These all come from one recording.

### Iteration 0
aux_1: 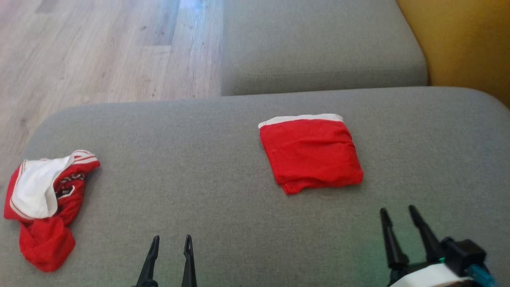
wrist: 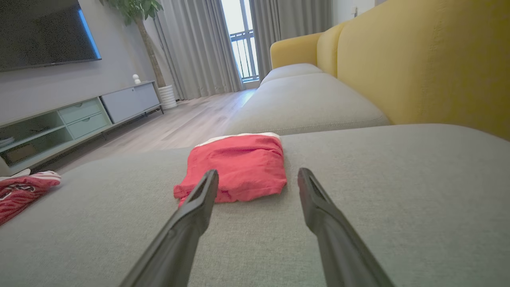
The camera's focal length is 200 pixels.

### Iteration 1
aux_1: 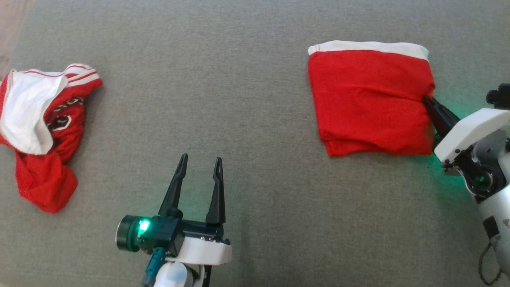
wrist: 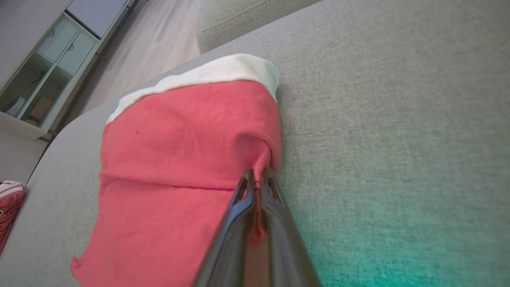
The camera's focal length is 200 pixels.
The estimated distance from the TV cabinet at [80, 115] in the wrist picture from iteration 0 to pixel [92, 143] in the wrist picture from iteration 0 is 50 cm.
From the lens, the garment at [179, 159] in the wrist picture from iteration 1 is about 12 cm away.
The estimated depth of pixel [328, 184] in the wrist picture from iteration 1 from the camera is 10 cm.
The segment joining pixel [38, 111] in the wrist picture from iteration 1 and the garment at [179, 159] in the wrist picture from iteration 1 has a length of 234 cm.
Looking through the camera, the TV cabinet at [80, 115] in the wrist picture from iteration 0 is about 185 cm away.
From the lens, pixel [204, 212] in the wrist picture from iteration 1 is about 10 cm away.
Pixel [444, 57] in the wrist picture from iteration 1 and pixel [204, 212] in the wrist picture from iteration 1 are 15 cm apart.
